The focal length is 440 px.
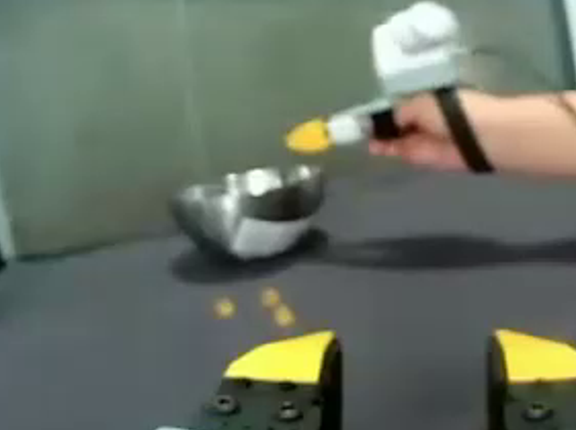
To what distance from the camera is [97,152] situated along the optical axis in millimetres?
753

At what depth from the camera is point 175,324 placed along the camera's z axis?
1.234 ft

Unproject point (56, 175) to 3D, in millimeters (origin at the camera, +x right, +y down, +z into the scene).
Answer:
(-438, -48, 726)

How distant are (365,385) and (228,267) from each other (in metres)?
0.30

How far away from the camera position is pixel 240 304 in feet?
1.31

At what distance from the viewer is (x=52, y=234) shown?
2.422 feet

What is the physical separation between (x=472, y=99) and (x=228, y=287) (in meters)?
0.30

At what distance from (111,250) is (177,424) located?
51.2 centimetres

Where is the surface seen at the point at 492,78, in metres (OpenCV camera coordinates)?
(0.614, -0.408, 1.160)

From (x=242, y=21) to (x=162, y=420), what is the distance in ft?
2.57

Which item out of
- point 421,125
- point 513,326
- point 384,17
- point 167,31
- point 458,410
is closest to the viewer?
point 458,410

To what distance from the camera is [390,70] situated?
356mm

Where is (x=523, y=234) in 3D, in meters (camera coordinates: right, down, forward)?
(0.238, 0.027, 0.400)

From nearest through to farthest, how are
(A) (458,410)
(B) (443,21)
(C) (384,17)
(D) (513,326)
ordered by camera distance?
(A) (458,410) → (D) (513,326) → (B) (443,21) → (C) (384,17)

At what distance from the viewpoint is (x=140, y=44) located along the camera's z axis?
2.467 feet

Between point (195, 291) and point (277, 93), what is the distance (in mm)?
560

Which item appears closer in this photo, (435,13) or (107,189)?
(435,13)

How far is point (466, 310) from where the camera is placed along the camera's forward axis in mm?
293

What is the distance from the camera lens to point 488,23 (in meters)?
1.12

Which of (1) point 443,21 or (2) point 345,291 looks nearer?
(1) point 443,21

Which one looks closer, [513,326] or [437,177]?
[513,326]

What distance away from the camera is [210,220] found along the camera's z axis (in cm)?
46.2

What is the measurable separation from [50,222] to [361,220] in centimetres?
57.2
